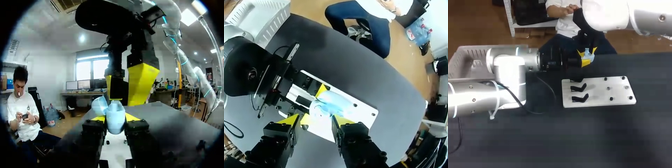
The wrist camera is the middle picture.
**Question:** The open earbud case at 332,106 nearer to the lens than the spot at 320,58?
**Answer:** yes

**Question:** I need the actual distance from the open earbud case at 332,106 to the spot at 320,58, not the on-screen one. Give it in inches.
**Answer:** The distance is about 8.7 inches.

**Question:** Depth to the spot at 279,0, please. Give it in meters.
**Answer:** Depth: 0.225 meters.

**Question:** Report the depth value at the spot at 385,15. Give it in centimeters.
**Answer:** About 63.3 centimeters.

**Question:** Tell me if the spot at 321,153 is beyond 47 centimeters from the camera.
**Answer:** no

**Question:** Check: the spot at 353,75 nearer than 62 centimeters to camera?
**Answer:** yes

